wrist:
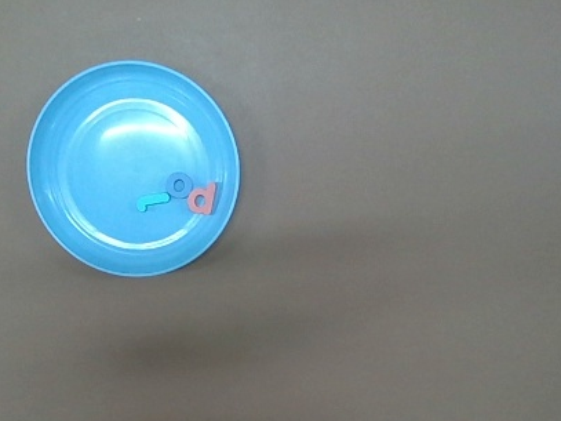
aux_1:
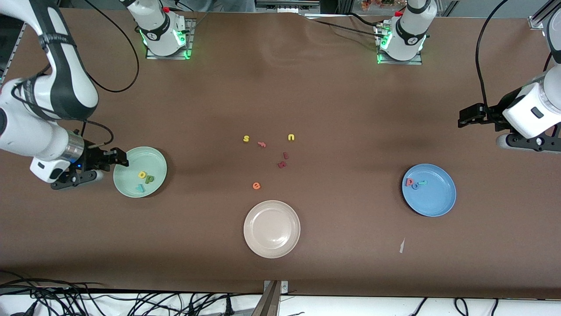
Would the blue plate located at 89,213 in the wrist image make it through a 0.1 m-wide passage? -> No
